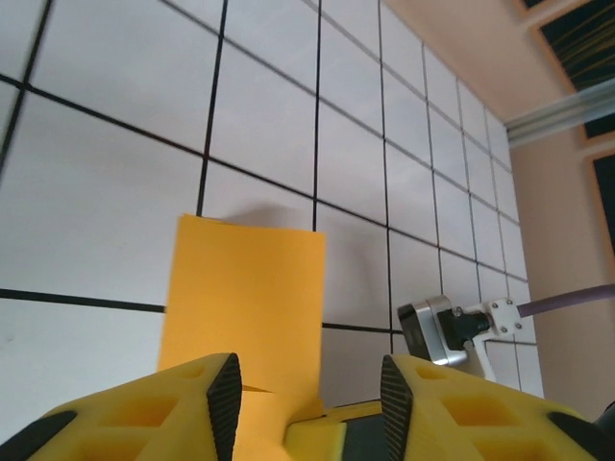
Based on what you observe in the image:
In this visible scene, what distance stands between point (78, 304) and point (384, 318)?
0.248 meters

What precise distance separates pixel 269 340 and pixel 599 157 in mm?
725

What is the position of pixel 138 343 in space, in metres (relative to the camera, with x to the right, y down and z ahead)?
(-0.087, 0.058, 0.198)

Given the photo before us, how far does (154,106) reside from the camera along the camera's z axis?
232mm

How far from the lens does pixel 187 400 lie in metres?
0.068

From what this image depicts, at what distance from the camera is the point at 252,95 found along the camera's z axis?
289 mm

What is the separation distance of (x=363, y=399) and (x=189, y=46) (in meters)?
0.294

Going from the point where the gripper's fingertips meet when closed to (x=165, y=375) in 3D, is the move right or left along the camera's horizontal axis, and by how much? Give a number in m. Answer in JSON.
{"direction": "left", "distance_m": 0.030}

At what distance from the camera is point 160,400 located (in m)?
0.071

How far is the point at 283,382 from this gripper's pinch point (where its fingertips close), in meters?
0.142

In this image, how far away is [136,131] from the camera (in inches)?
8.70

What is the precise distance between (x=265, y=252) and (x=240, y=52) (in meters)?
0.161

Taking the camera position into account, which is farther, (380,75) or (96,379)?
(380,75)

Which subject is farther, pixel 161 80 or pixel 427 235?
pixel 427 235

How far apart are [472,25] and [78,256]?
585 millimetres

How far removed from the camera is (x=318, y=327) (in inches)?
9.37

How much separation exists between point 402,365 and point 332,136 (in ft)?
0.949

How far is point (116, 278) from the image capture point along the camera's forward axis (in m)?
0.197

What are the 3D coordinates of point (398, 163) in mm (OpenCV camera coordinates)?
(102, -76, 419)

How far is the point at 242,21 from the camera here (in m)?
0.299

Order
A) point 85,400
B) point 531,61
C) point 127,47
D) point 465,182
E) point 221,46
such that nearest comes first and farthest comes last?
point 85,400 < point 127,47 < point 221,46 < point 465,182 < point 531,61

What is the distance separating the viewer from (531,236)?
2.301 feet

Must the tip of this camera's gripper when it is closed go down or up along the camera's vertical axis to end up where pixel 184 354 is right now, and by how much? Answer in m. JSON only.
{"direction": "down", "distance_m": 0.034}

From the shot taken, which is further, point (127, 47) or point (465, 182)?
point (465, 182)

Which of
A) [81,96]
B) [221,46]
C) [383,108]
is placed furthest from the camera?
[383,108]

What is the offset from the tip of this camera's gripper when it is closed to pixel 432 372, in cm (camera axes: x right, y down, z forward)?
(2.5, -0.6, -1.6)

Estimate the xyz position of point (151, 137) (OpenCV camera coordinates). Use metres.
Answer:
(-0.092, -0.057, 0.226)
